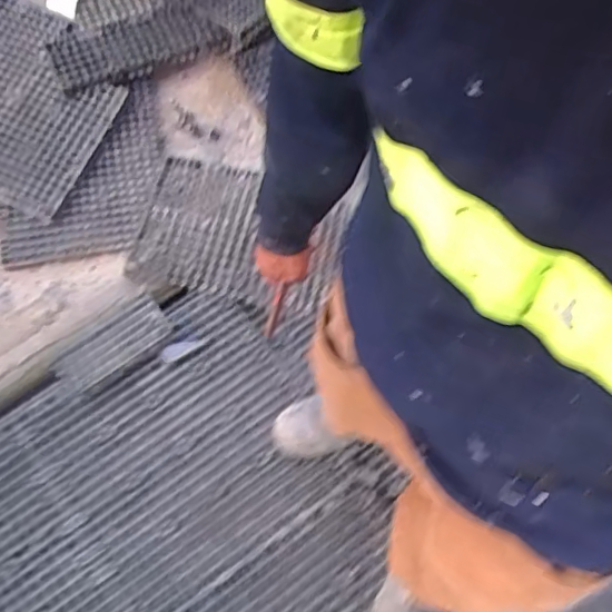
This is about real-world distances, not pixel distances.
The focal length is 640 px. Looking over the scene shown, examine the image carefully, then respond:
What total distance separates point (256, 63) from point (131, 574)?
3.673ft

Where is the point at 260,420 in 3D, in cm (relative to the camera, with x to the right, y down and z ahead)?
(-9.0, 22.7, 127.8)

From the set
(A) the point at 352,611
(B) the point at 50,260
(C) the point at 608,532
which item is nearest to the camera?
(C) the point at 608,532

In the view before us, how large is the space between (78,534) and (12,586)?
0.456 feet

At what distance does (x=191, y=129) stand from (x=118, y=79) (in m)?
0.19

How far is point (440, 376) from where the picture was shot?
37.6cm

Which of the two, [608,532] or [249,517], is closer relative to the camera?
[608,532]

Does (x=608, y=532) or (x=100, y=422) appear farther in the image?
(x=100, y=422)

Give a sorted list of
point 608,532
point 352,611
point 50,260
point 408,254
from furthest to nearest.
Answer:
1. point 50,260
2. point 352,611
3. point 608,532
4. point 408,254

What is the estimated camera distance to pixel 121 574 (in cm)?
118.1

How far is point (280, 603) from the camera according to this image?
1.17 metres

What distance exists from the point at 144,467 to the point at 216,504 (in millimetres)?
158

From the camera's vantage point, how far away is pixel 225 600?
1.17 m

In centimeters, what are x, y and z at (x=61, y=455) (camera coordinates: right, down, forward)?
(-47.1, 28.9, 123.8)

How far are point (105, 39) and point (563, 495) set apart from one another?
1374 mm

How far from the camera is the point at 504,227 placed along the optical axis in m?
0.28

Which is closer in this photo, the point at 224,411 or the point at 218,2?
the point at 224,411

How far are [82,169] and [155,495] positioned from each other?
28.40 inches

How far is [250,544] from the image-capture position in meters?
1.21

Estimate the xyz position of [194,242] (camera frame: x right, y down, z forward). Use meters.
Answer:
(-0.229, -0.131, 1.317)

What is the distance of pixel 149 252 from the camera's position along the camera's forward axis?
4.327 feet

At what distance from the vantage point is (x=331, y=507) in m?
1.23

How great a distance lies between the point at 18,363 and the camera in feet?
4.27
